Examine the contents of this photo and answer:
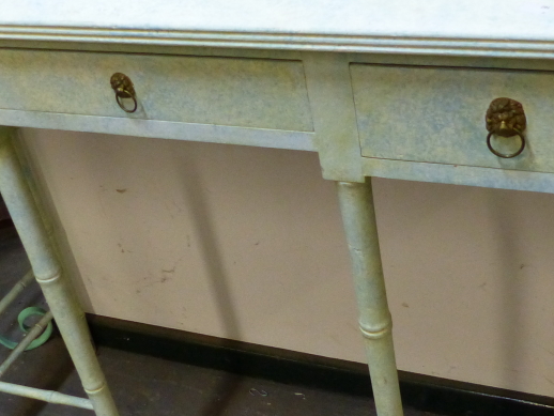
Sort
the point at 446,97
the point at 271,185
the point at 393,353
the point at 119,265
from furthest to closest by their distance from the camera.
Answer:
1. the point at 119,265
2. the point at 271,185
3. the point at 393,353
4. the point at 446,97

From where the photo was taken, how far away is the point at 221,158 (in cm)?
173

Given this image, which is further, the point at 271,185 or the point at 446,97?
the point at 271,185

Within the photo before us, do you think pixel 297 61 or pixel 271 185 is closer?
pixel 297 61

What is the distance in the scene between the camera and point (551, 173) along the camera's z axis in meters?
1.00

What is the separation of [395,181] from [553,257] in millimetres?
291

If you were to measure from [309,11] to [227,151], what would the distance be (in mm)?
714

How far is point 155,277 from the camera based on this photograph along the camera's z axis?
2.01 m

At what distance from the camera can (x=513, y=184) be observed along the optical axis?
1.03 metres

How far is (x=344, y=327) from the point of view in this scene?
187 centimetres

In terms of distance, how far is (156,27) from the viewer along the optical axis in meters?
1.07

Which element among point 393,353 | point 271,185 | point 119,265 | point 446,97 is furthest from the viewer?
point 119,265

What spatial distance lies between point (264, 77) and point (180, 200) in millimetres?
792

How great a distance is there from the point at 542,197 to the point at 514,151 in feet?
1.75

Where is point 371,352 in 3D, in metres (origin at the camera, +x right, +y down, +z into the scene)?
(0.13, 0.21, 1.32)

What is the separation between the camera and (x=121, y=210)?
75.7 inches

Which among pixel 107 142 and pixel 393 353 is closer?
pixel 393 353

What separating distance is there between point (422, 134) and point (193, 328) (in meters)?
1.14

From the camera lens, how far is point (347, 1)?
3.39 ft

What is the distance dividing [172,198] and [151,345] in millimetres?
463

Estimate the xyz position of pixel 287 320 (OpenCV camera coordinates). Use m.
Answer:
(0.02, 0.23, 1.93)

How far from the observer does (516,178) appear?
1.02 metres

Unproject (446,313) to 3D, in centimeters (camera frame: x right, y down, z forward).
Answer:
(31, 20, 173)
